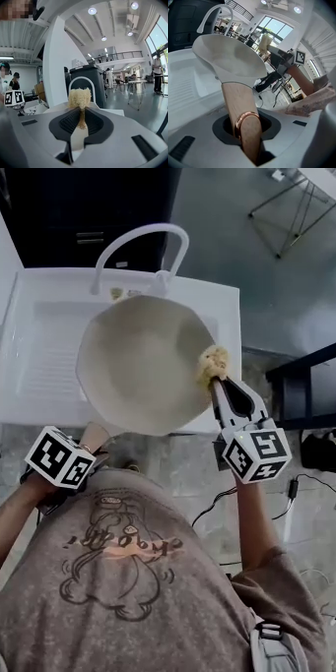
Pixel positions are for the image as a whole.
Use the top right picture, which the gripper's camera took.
- Camera-wise, the surface at (273, 45) or the wooden pan handle at (240, 108), which is closer?
- The wooden pan handle at (240, 108)
- What depth does the camera see the surface at (239, 106) at?
- ~0.066 meters
- How far apart are the surface at (280, 67) and the wooden pan handle at (240, 108) in real space, point to point?
- ~0.250 meters
